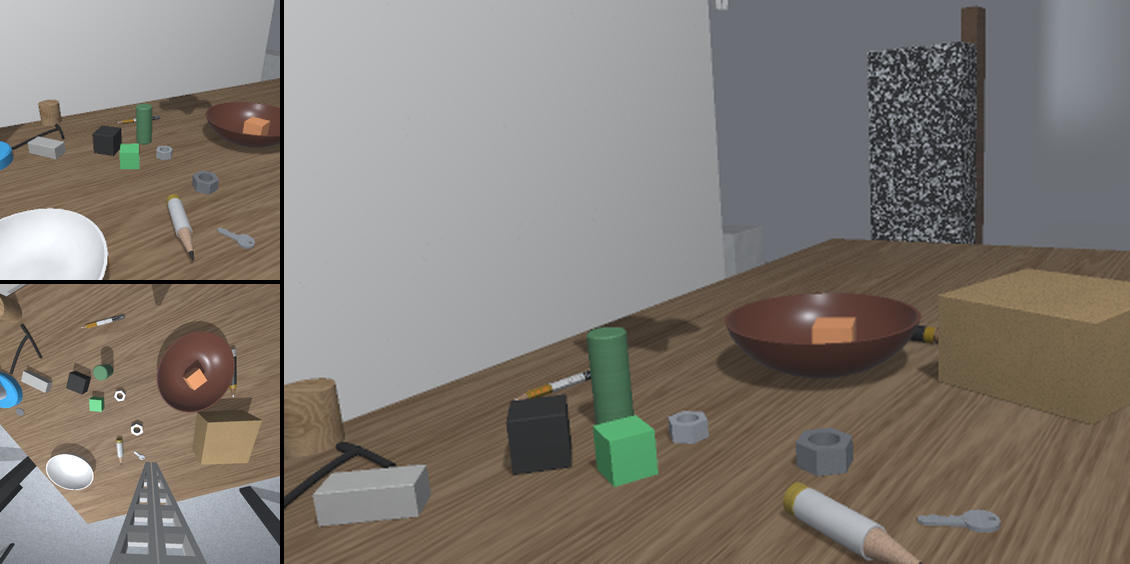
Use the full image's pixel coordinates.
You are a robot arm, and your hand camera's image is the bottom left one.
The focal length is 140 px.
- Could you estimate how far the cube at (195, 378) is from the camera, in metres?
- 0.323m
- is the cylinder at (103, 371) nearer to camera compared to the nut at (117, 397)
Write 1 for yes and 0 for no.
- 1
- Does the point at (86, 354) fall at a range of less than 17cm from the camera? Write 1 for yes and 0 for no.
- 0
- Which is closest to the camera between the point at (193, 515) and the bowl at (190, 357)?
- the bowl at (190, 357)
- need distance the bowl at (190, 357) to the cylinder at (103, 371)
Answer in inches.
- 8.1in
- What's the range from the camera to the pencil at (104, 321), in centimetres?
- 30.5cm
